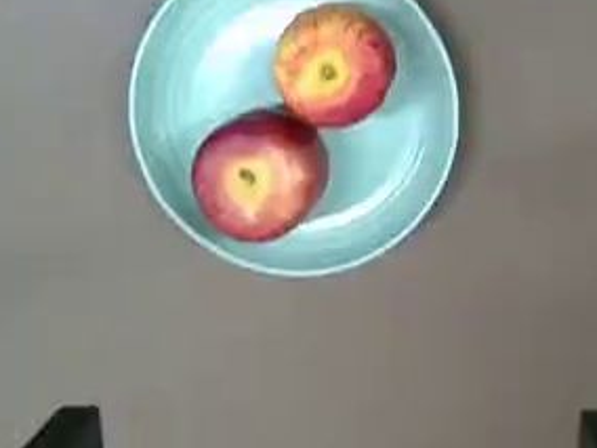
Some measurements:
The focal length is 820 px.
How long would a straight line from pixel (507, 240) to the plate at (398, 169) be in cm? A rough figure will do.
8 cm
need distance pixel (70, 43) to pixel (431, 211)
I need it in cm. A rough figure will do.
25 cm
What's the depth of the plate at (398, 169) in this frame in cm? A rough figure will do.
50 cm
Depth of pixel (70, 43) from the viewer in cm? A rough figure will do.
53 cm
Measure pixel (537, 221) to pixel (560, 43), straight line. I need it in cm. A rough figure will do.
11 cm
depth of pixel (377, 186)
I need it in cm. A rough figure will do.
51 cm
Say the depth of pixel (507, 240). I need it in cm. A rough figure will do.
51 cm
